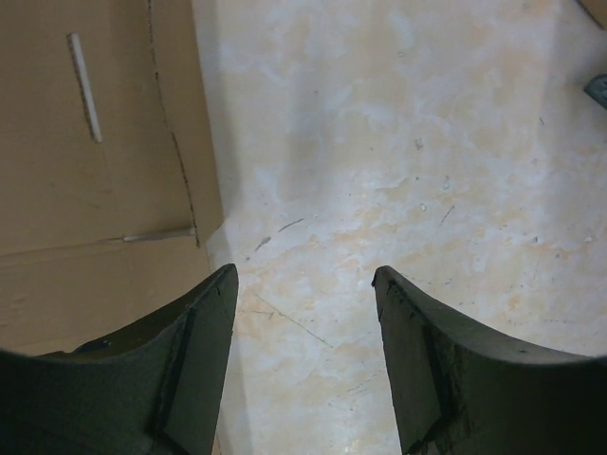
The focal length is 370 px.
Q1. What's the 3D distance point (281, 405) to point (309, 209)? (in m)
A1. 0.160 m.

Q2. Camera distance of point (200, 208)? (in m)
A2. 0.200 m.

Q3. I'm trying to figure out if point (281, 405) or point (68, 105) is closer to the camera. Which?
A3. Point (68, 105).

